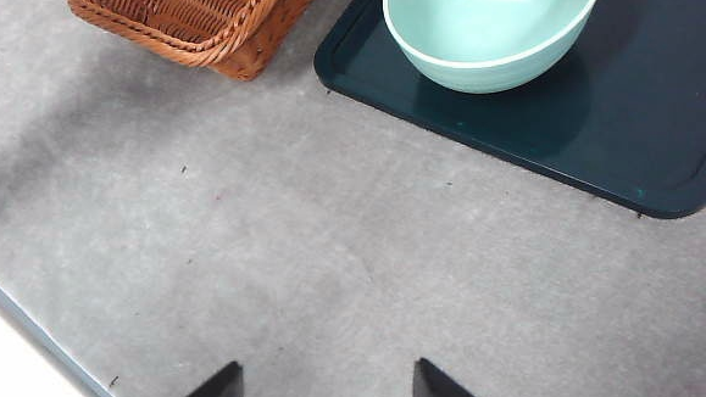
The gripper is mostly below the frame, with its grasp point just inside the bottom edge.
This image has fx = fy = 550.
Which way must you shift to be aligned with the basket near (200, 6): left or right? left
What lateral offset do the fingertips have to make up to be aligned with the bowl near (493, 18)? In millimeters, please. 111 to the right
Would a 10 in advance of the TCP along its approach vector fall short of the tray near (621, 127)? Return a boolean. false
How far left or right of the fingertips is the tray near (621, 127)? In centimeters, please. 16.6 to the right
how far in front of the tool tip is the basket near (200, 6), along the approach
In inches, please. 15.9
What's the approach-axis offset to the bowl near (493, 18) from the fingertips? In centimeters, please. 29.2
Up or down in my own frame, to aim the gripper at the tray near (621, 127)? up
